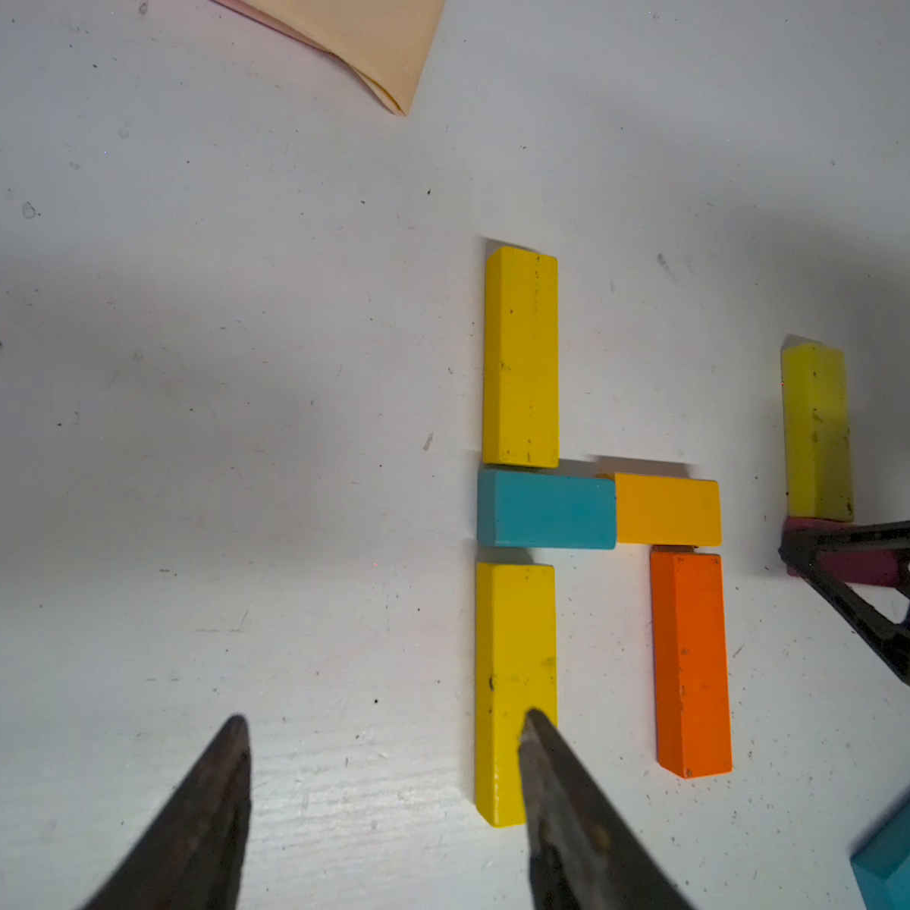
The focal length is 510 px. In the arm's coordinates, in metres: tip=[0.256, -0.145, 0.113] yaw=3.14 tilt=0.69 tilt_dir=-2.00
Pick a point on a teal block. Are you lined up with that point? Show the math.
Teal block: pixel (538, 509)
Going straight down, the gripper lands at: (292, 633)
Gap right in the image ≈ 0.098 m
Gap up in the image ≈ 0.043 m
Image right, in the arm's axes = (cos(yaw), sin(yaw)) = (cos(3.14), sin(3.14)) = (-1.000, 0.002)
Image up, in the arm's axes = (-sin(yaw), cos(yaw)) = (-0.002, -1.000)
Move = gap right · image right + gap up · image up = 0.098 · (-1.000, 0.002) + 0.043 · (-0.002, -1.000) = (-0.098, -0.043) m
Goal = tip + move = (0.256, -0.145) + (-0.098, -0.043) = (0.158, -0.188) m
Length of the move = √((-0.098)² + (-0.043)²) = 0.107 m
Lined up (within 0.02 m)? 0.107 ≥ 0.02, so no
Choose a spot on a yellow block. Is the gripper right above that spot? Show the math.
Yellow block: pixel (513, 592)
Going straight down, the gripper lands at: (292, 633)
Gap right in the image ≈ 0.085 m
Gap up in the image ≈ 0.012 m
Image right, in the arm's axes = (cos(yaw), sin(yaw)) = (cos(3.14), sin(3.14)) = (-1.000, 0.002)
Image up, in the arm's axes = (-sin(yaw), cos(yaw)) = (-0.002, -1.000)
Move = gap right · image right + gap up · image up = 0.085 · (-1.000, 0.002) + 0.012 · (-0.002, -1.000) = (-0.085, -0.012) m
Goal = tip + move = (0.256, -0.145) + (-0.085, -0.012) = (0.171, -0.157) m
Length of the move = √((-0.085)² + (-0.012)²) = 0.086 m
Lined up (within 0.02 m)? 0.086 ≥ 0.02, so no
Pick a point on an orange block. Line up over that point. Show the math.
Orange block: pixel (689, 627)
Going straight down, the gripper lands at: (292, 633)
Gap right in the image ≈ 0.176 m
Gap up in the image ≈ -0.006 m
Image right, in the arm's axes = (cos(yaw), sin(yaw)) = (cos(3.14), sin(3.14)) = (-1.000, 0.002)
Image up, in the arm's axes = (-sin(yaw), cos(yaw)) = (-0.002, -1.000)
Move = gap right · image right + gap up · image up = 0.176 · (-1.000, 0.002) + (-0.006) · (-0.002, -1.000) = (-0.176, 0.006) m
Goal = tip + move = (0.256, -0.145) + (-0.176, 0.006) = (0.080, -0.139) m
Length of the move = √((-0.176)² + 0.006²) = 0.176 m
Lined up before the move (within 0.02 m)? 0.176 ≥ 0.02, so no
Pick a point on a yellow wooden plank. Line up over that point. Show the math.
Yellow wooden plank: pixel (816, 387)
Going straight down, the gripper lands at: (292, 633)
Gap right in the image ≈ 0.275 m
Gap up in the image ≈ 0.105 m
Image right, in the arm's axes = (cos(yaw), sin(yaw)) = (cos(3.14), sin(3.14)) = (-1.000, 0.002)
Image up, in the arm's axes = (-sin(yaw), cos(yaw)) = (-0.002, -1.000)
Move = gap right · image right + gap up · image up = 0.275 · (-1.000, 0.002) + 0.105 · (-0.002, -1.000) = (-0.275, -0.104) m
Goal = tip + move = (0.256, -0.145) + (-0.275, -0.104) = (-0.019, -0.249) m
Length of the move = √((-0.275)² + (-0.104)²) = 0.294 m
Lined up before the move (within 0.02 m)? 0.294 ≥ 0.02, so no
